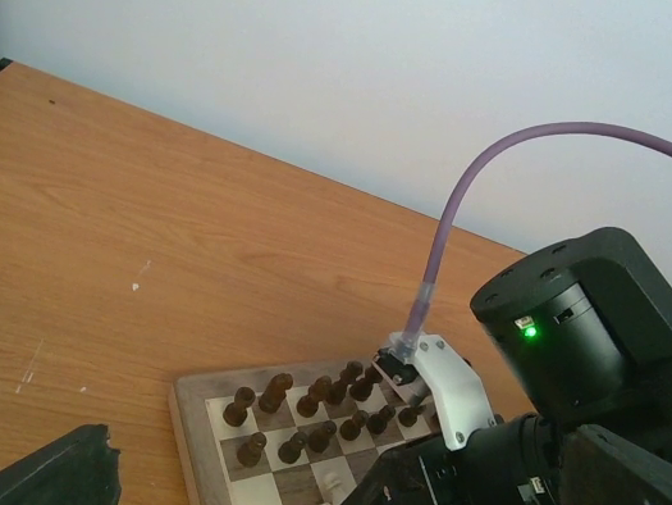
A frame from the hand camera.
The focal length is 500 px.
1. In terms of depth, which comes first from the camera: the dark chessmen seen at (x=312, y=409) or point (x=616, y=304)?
Point (x=616, y=304), by the look of it.
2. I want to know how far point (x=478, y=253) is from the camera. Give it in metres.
Depth: 0.732 metres.
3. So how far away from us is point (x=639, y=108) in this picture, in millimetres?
659 millimetres.
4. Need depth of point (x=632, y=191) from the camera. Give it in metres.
0.747 metres from the camera.
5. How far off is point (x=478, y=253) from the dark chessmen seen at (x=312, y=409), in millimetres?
approx 432 millimetres
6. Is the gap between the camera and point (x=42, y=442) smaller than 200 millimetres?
No
